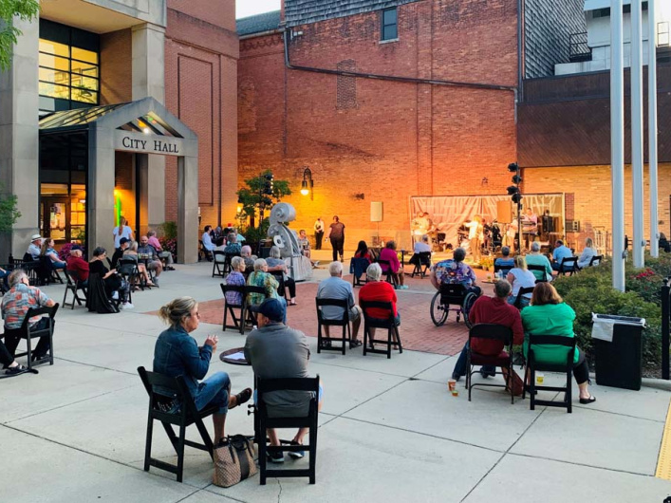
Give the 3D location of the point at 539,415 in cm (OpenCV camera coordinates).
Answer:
(213, 171, 676)

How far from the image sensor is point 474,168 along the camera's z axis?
89.6ft

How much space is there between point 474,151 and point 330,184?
7523 millimetres

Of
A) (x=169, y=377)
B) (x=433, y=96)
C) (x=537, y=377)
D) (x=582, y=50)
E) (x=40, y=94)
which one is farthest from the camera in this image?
(x=582, y=50)

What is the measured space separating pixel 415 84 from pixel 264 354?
25224 mm

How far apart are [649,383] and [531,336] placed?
214cm

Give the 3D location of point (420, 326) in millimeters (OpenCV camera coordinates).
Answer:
(1618, 1415, 12194)

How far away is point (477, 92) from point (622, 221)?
58.7 ft

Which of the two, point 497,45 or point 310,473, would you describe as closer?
point 310,473

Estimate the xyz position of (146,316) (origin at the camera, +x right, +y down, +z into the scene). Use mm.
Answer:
(-3826, 1317, 12824)

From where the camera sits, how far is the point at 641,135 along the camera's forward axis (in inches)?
489

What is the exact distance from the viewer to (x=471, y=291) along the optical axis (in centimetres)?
1161

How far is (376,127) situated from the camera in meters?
29.9

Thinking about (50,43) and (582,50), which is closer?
(50,43)

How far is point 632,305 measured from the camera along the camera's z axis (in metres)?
8.96

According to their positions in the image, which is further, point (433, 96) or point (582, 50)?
point (582, 50)

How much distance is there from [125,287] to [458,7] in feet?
66.8

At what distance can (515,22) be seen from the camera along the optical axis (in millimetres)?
26104

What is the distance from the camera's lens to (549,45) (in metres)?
29.0

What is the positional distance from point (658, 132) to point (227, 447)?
75.1ft

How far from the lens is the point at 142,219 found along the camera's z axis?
2603 centimetres

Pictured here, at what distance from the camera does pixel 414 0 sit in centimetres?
2871

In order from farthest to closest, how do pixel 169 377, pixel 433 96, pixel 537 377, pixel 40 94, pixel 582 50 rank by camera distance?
pixel 582 50, pixel 433 96, pixel 40 94, pixel 537 377, pixel 169 377
